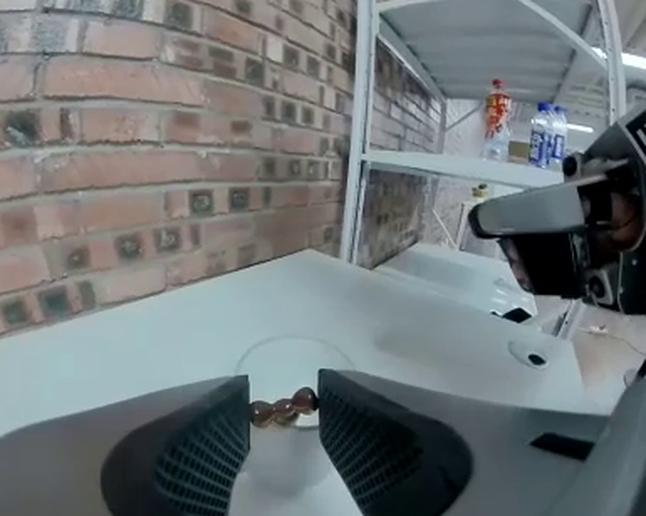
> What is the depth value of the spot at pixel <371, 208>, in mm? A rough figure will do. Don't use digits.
nine hundred nineteen millimetres
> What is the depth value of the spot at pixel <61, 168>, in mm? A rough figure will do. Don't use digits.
two hundred nine millimetres
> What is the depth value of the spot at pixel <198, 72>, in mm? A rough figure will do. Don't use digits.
three hundred fourteen millimetres
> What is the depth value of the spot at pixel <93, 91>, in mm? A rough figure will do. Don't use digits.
two hundred eight millimetres
